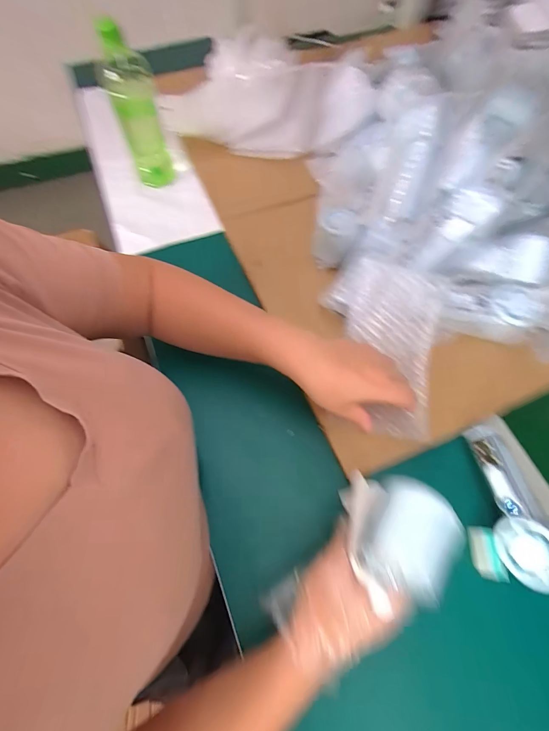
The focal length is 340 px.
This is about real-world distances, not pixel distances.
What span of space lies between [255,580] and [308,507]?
0.09 metres

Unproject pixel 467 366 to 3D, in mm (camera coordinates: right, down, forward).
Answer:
(272, 1, 477)

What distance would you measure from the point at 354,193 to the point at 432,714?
0.70m

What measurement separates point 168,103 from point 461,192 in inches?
19.23

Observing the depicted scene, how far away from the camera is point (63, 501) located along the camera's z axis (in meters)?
0.21

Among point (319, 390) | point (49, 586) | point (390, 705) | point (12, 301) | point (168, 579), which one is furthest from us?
point (390, 705)

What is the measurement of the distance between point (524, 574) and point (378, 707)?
295mm

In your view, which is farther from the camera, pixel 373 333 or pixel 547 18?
pixel 547 18

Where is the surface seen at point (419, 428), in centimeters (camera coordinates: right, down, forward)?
(17.9, 7.8, 41.7)

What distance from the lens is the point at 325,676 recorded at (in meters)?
0.27

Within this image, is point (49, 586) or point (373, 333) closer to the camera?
point (49, 586)

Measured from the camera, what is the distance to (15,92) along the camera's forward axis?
1.06 metres

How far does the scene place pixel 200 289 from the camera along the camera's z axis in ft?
1.25

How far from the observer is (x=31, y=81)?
1006mm

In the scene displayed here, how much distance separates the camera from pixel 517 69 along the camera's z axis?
17.80 inches

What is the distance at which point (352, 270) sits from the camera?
1.447 ft

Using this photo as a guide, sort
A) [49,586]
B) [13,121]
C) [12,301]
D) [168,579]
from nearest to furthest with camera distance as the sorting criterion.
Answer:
[49,586] < [12,301] < [168,579] < [13,121]

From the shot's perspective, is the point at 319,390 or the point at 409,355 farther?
the point at 409,355

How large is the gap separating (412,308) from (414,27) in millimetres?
780

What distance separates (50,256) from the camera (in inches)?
10.75

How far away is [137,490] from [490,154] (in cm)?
53.7

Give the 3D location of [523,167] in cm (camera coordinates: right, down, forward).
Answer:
(30.3, -24.2, 41.2)

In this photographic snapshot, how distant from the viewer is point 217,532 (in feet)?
1.26
